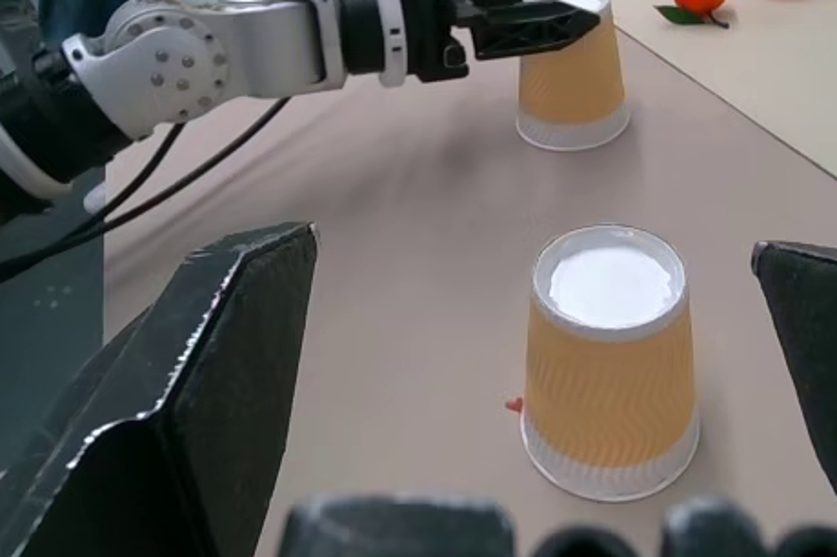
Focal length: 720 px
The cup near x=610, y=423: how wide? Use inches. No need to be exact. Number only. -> 2
